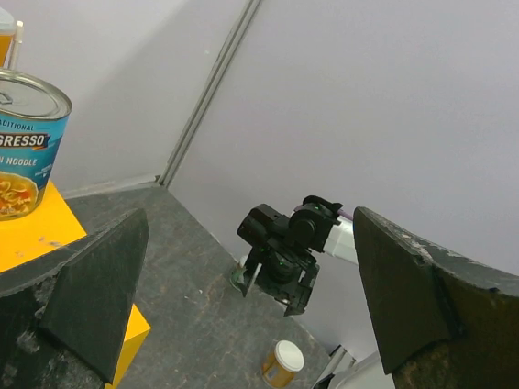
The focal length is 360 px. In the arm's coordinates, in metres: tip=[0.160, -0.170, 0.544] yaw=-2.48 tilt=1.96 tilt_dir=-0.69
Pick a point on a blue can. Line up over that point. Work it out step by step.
Blue can: pixel (11, 114)
Going straight down, the gripper lands: below the picture
Error right in the picture ~ -0.165 m
Error up in the picture ~ 0.140 m
Picture right, in the arm's axes = (cos(yaw), sin(yaw)) = (cos(-2.48), sin(-2.48)) = (-0.789, -0.614)
Picture up, in the arm's axes = (-sin(yaw), cos(yaw)) = (0.614, -0.789)
Move = error right * picture right + error up * picture up = -0.165 * (-0.789, -0.614) + 0.140 * (0.614, -0.789) = (0.216, -0.009) m
New position = tip + move = (0.160, -0.170) + (0.216, -0.009) = (0.376, -0.179) m
Distance to move = sqrt(0.216**2 + (-0.009)**2) = 0.216 m
Lined up before the move (within 0.02 m)? 0.216 >= 0.02, so no
